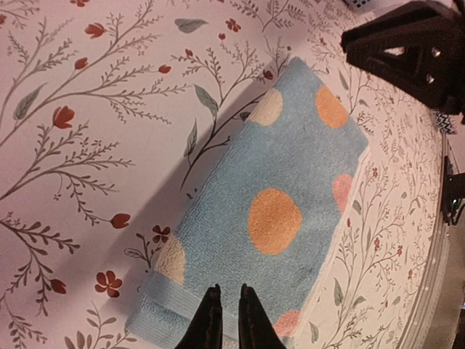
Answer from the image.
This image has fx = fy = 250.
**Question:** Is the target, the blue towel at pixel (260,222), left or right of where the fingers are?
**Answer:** right

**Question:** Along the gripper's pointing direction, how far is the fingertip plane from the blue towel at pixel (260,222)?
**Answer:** 6.7 cm

